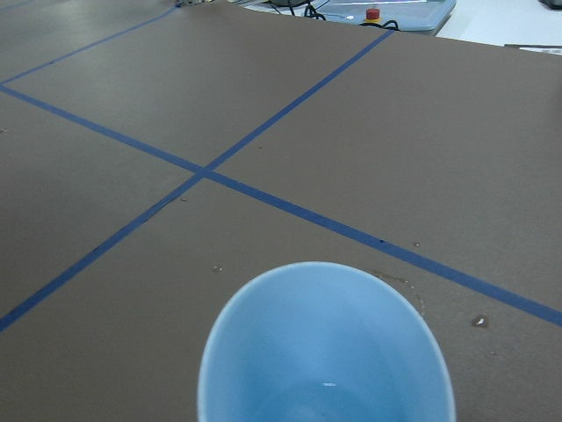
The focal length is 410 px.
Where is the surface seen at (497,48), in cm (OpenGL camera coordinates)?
(27.7, 20.5, -51.7)

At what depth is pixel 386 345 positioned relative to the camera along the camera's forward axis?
6.46 inches

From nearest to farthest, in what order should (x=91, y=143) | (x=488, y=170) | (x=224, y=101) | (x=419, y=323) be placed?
(x=419, y=323) → (x=488, y=170) → (x=91, y=143) → (x=224, y=101)

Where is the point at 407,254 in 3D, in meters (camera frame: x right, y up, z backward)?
(0.086, -0.031, -0.276)

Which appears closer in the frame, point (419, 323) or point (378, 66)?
point (419, 323)

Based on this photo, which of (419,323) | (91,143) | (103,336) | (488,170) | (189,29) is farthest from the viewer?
(189,29)

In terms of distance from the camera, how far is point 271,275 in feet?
0.517

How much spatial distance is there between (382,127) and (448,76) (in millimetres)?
136

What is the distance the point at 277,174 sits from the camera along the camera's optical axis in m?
0.354

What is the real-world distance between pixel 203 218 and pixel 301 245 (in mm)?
84

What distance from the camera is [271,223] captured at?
308mm

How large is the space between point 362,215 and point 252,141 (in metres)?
0.146

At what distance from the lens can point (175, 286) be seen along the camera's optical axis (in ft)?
0.890

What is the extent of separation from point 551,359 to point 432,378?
4.34 inches

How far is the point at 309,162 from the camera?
0.364 meters

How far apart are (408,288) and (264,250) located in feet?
0.329

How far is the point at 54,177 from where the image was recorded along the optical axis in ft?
1.243

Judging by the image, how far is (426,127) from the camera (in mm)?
392

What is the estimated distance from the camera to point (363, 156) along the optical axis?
1.194 ft

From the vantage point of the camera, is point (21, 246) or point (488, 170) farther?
point (488, 170)

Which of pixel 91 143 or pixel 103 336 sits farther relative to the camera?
pixel 91 143

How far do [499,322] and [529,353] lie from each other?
2.2 cm

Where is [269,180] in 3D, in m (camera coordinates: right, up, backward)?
(-0.010, 0.025, -0.348)
